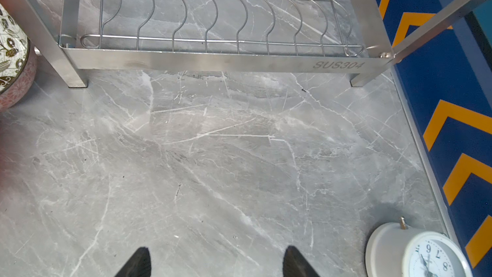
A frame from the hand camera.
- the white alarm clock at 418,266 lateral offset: 202 millimeters right
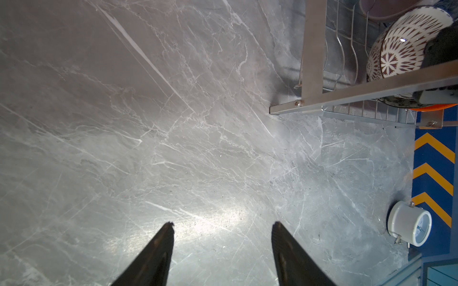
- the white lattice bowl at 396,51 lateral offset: 289 millimeters right
